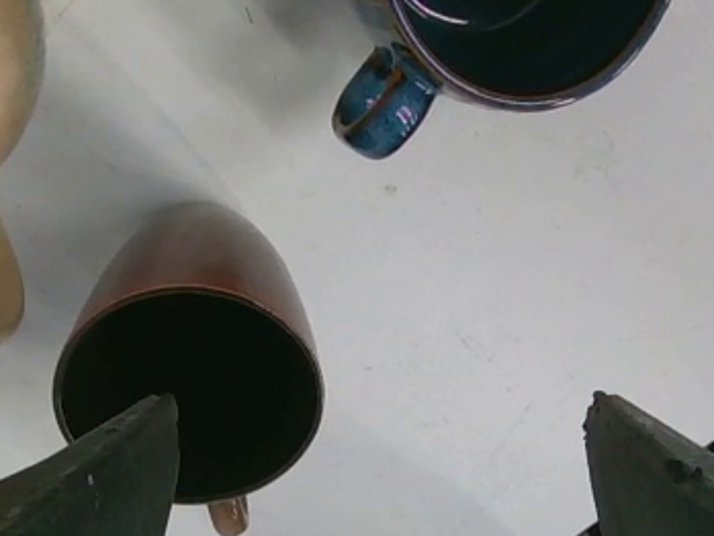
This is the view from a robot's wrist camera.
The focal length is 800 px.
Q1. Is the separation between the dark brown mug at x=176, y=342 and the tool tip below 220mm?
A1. yep

